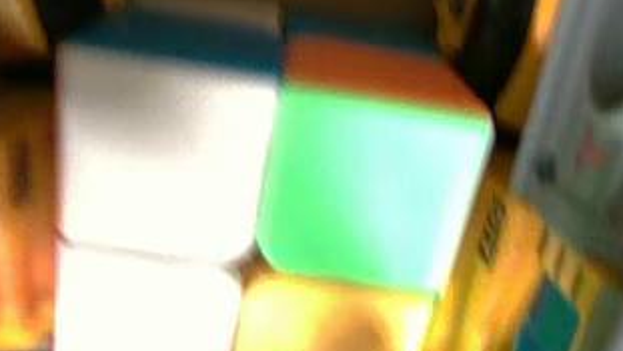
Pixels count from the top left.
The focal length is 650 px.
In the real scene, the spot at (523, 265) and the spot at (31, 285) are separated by 7.1 centimetres, point to point.
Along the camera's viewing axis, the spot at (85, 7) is 9.2 centimetres out.
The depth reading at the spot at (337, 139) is 7.6 centimetres.
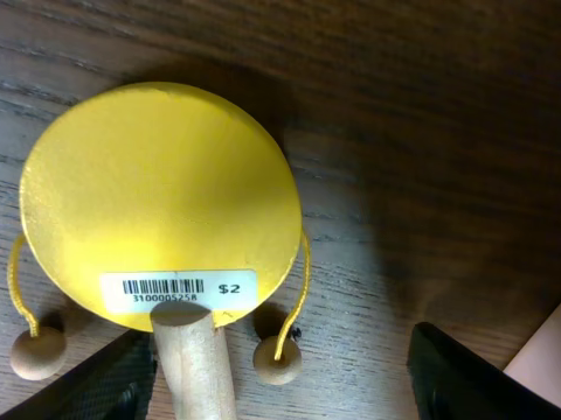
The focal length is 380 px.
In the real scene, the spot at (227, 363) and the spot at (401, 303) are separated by 4.5 centimetres, point to point.
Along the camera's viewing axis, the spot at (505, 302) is 9.6 centimetres out.
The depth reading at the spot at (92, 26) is 6.1 centimetres.
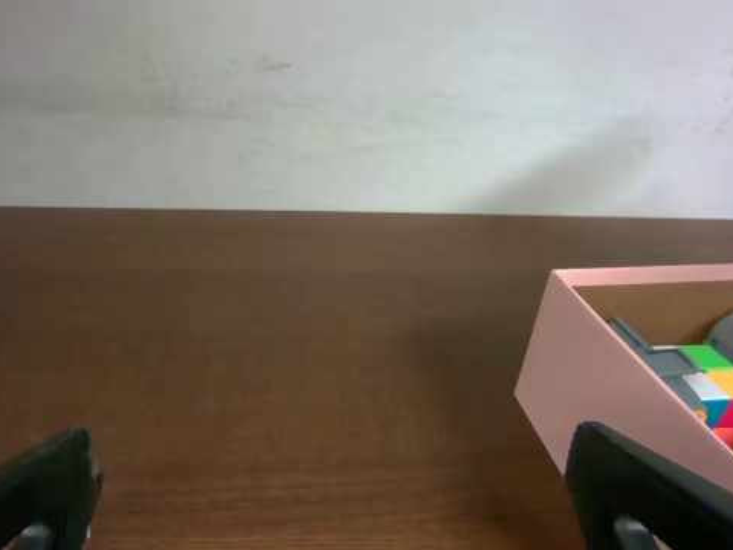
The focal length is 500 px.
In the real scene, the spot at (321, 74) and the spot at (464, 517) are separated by 45.2 centimetres, point to point.
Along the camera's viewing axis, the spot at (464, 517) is 27.2 centimetres out.
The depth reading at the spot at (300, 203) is 61.0 centimetres.
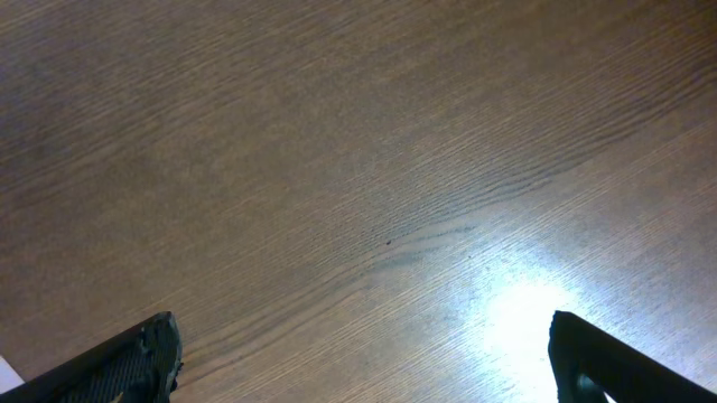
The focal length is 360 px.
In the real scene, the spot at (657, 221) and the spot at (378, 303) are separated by 25.6 centimetres, point to point.
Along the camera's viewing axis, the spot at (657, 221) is 31.5 centimetres out.
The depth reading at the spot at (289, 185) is 26.8 centimetres.
